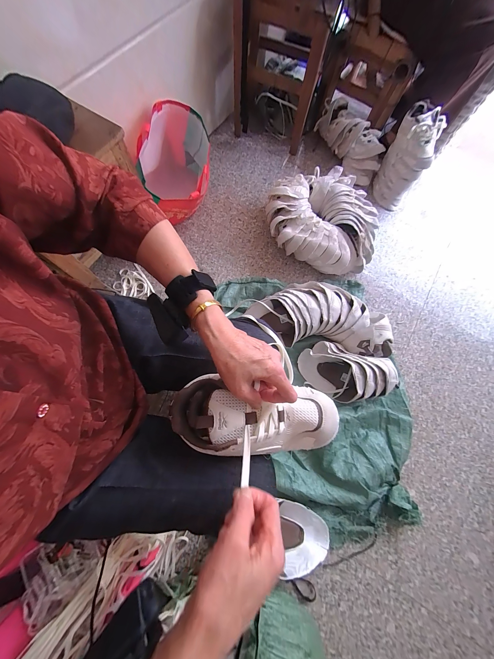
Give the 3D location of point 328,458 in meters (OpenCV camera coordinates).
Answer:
(0.230, 0.363, 0.644)

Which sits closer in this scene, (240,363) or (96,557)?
(240,363)

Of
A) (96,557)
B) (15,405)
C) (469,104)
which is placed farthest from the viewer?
(469,104)

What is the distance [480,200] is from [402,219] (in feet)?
1.419

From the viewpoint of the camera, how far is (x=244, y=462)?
27.6 cm

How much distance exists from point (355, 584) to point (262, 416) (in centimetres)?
66.0

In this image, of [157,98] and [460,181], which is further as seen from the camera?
[460,181]

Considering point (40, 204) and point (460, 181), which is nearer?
point (40, 204)

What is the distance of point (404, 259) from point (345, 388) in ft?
1.816

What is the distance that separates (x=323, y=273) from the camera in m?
0.830

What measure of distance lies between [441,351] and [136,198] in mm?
960

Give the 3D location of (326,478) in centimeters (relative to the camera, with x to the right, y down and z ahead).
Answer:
(22.8, 42.5, 65.3)

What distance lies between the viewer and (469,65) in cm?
63.9

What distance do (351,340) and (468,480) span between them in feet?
1.696

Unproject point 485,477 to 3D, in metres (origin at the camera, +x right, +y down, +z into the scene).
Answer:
(0.688, 0.428, 0.662)

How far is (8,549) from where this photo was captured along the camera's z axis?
203mm

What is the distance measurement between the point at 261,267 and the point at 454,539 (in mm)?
967

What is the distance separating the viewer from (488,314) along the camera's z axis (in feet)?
2.647

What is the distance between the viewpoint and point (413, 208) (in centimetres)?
92.6

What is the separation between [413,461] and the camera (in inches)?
26.84

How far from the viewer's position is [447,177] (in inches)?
38.35

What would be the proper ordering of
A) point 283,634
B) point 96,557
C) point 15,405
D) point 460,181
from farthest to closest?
1. point 460,181
2. point 96,557
3. point 283,634
4. point 15,405

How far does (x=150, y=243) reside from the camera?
24.9 centimetres
